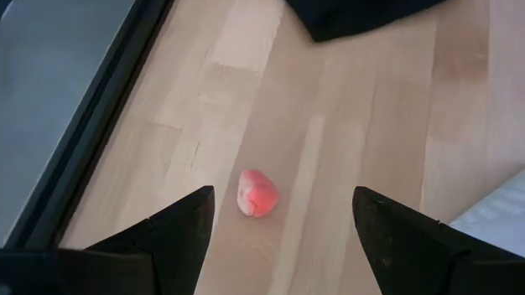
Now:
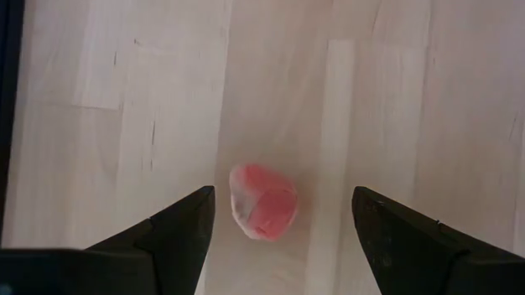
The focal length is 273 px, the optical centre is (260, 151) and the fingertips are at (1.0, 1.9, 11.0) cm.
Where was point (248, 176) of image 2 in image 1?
[251, 174]
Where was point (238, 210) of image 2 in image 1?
[241, 195]
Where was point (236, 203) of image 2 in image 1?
[241, 190]
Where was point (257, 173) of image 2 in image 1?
[257, 174]
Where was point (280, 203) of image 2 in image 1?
[268, 192]
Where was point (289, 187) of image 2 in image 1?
[276, 187]
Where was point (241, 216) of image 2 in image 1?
[242, 198]
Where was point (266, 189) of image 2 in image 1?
[262, 183]
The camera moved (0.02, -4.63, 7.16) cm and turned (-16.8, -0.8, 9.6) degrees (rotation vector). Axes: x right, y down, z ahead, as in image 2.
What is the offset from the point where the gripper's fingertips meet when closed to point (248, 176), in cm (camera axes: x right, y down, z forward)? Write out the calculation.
In image 1: (251, 174)
Lens distortion: small
Corrected for the turn = (251, 174) rotated by (16.8, 0.8, -9.6) degrees = (252, 94)
Parallax in y = 94 - 176 = -82 px
Pixels from centre = 94 - 151 = -57 px
Depth = (focal length · move down - pixels from centre · move ahead) / parallax = (273 · (-4.63) - (-57) · 7.16) / (-82) = (-1263.99 - (-408.12)) / (-82) = -855.87 / (-82) = 10.4 cm
Right of the camera = (x - centre x) · depth / focal length = (248 - 260) · 10.4 / 273 = -0.5 cm
Down from the camera = (y - centre y) · depth / focal length = (176 - 151) · 10.4 / 273 = 1.0 cm
From the fingertips = (right, down, depth) - fingertips = (-0.5, 1.0, 10.4) - (1.0, 1.9, 11.0) = (-1.5, -0.9, -0.6) cm
Is that point where the fingertips would close? maybe
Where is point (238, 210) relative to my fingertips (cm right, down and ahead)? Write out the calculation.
In image 1: (241, 195)
Lens distortion: small
Corrected for the turn = (241, 195) rotated by (16.8, 0.8, -9.6) degrees = (246, 117)
Parallax in y = 117 - 210 = -93 px
Pixels from centre = 117 - 151 = -34 px
Depth = (focal length · move down - pixels from centre · move ahead) / parallax = (273 · (-4.63) - (-34) · 7.16) / (-93) = (-1263.99 - (-243.44)) / (-93) = -1020.55 / (-93) = 11.0 cm
Right of the camera = (x - centre x) · depth / focal length = (238 - 260) · 11.0 / 273 = -0.9 cm
Down from the camera = (y - centre y) · depth / focal length = (210 - 151) · 11.0 / 273 = 2.4 cm
From the fingertips = (right, down, depth) - fingertips = (-0.9, 2.4, 11.0) - (1.0, 1.9, 11.0) = (-1.9, 0.5, 0.0) cm
Is that point where the fingertips would close? yes
